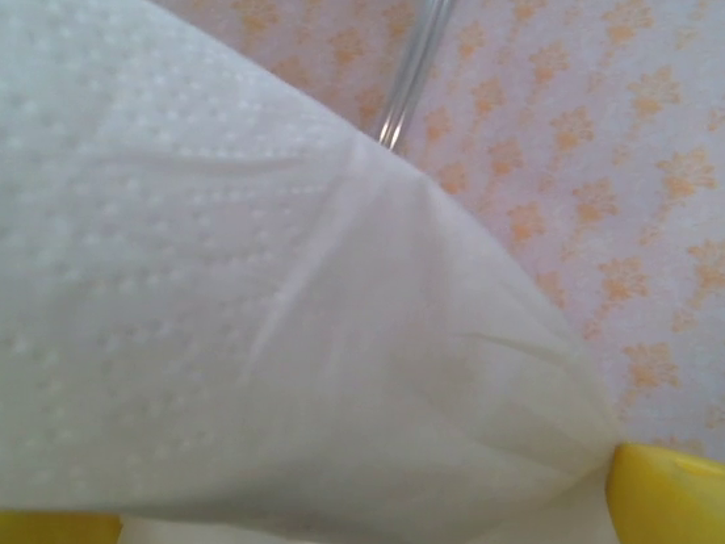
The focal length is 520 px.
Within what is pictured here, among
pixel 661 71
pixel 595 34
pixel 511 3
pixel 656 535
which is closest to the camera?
pixel 656 535

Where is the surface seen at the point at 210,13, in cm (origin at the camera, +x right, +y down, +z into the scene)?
(-18.4, -31.2, 62.0)

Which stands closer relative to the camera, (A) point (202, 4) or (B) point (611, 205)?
(B) point (611, 205)

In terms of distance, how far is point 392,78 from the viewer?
79.5cm

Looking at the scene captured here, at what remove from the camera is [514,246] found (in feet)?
2.164

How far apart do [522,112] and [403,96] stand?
0.697 feet

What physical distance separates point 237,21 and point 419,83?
0.292 m

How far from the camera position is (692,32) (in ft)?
1.649

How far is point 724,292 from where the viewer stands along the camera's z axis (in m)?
0.473

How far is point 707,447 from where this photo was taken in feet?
1.568

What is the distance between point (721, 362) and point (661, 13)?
358 millimetres

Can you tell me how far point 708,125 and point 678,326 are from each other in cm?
19.7

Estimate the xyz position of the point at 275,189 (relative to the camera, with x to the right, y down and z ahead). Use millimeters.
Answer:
(-12, -11, 69)

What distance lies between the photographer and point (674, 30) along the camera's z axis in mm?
516

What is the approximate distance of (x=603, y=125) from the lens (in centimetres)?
57.1

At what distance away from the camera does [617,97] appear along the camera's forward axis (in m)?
0.559

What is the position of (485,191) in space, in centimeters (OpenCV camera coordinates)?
(16.8, -11.0, 70.0)

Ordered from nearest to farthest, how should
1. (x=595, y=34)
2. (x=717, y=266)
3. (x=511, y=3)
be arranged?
(x=717, y=266), (x=595, y=34), (x=511, y=3)

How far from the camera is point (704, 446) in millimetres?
480

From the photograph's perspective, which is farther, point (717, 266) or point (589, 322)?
point (589, 322)

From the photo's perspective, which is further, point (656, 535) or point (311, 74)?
point (311, 74)

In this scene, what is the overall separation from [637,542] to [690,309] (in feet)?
1.618

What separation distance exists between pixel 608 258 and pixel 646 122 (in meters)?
0.147
